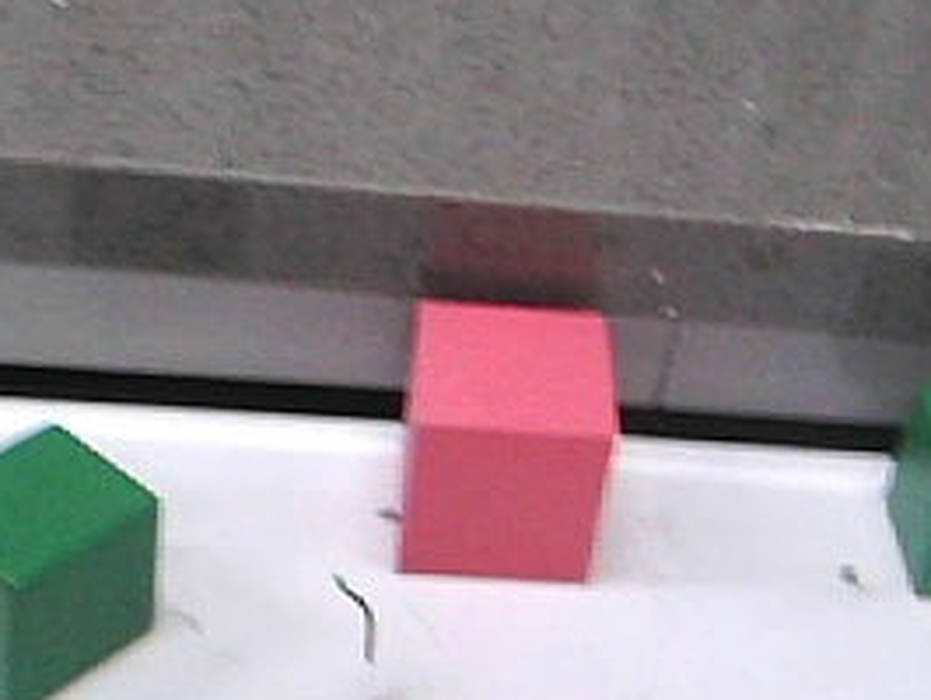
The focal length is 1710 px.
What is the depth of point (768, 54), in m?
0.645
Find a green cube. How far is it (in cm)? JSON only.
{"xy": [40, 540], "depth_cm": 44.5}
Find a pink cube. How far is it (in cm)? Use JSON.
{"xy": [512, 400], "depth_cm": 49.9}
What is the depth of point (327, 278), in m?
0.547
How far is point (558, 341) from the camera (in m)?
0.527
